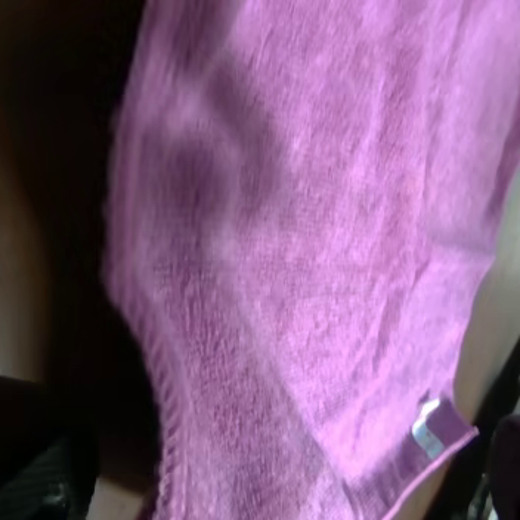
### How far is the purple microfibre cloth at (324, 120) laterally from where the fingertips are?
Looks like 1.1 cm right.

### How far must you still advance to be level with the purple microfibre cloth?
Approx. 6.6 cm.

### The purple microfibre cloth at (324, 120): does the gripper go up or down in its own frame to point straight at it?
It's up in the gripper's frame.

